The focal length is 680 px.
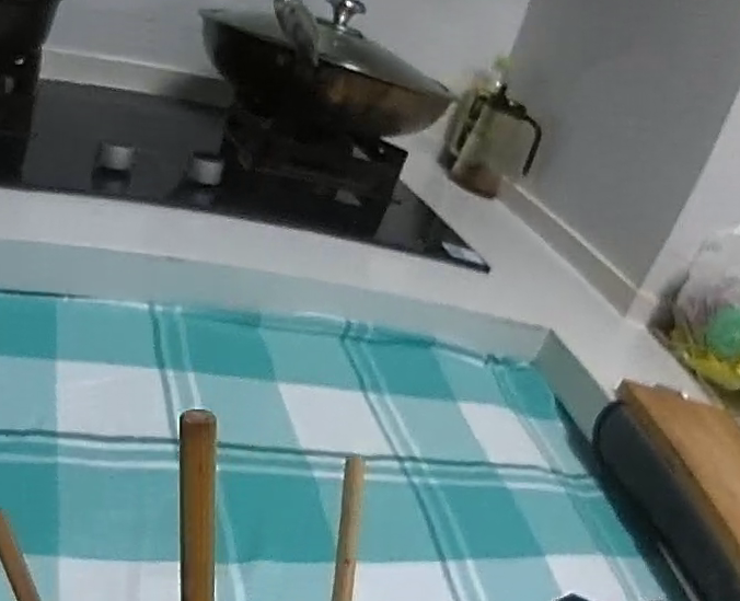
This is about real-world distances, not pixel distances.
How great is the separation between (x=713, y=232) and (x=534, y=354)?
14.78 inches

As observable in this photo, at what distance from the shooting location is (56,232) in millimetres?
487

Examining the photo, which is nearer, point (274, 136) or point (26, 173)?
point (26, 173)

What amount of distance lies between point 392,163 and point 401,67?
0.406 ft

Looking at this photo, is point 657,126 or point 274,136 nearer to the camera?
point 274,136

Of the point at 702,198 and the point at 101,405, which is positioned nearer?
the point at 101,405

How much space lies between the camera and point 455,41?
44.83 inches

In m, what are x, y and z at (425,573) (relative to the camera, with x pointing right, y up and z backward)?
(0.041, -0.170, -0.408)

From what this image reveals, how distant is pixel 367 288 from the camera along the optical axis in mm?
608

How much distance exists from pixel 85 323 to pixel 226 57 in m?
0.40

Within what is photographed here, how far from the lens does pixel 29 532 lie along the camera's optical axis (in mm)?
307

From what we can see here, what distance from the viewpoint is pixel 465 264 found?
0.77 m

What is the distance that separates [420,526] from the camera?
1.461 feet

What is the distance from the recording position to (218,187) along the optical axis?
670 mm

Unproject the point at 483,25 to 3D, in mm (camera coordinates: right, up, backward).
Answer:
(224, 494, -1138)

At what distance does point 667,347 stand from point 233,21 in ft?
2.22

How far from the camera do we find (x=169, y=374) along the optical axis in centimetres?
47.0

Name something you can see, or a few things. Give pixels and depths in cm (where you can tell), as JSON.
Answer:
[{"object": "wok", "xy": [322, 68], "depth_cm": 67.3}, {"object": "wooden chopstick", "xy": [196, 506]}]
